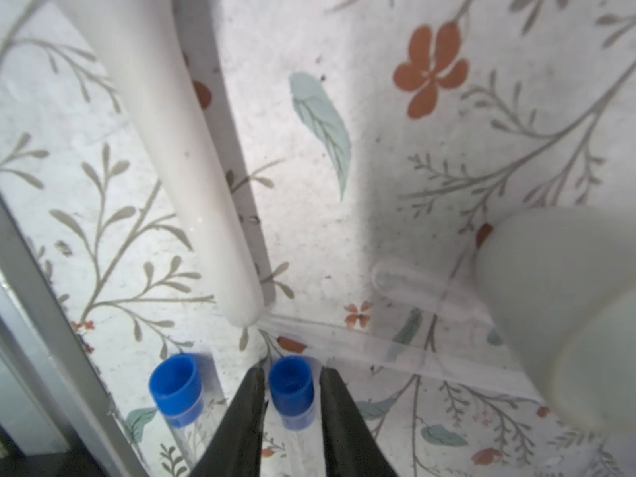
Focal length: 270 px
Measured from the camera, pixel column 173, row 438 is 4.4 in away.
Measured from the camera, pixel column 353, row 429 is 2.7 in away.
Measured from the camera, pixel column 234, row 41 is 2.3 in away.
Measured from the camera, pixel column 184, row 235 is 3.0 in away.
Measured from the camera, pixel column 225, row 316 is 3.1 in away.
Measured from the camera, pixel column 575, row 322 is 2.1 in away.
